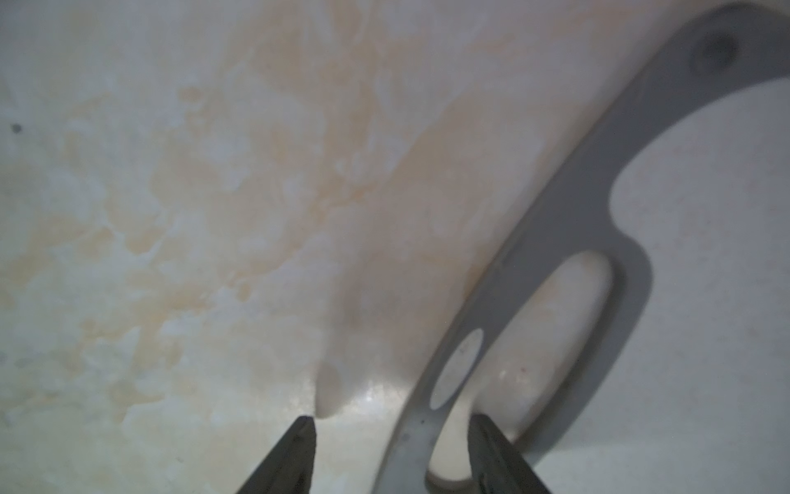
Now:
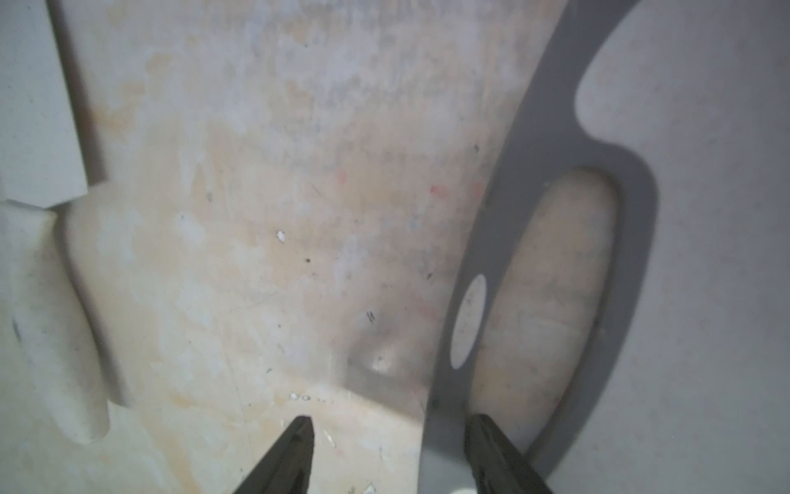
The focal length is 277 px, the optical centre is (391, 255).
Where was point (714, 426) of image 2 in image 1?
out of view
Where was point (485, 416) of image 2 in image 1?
on the gripper
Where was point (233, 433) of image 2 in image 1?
out of view
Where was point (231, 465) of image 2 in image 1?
out of view
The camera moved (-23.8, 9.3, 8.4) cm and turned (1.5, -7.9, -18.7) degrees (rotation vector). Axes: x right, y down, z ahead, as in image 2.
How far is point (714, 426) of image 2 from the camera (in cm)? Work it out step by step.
Same point in image 1: out of view, so can't triangulate
Estimated depth ≈ 7.4 cm
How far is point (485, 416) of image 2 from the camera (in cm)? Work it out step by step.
Same point in image 1: it moves with the camera, so can't triangulate
Estimated depth ≈ 8.8 cm
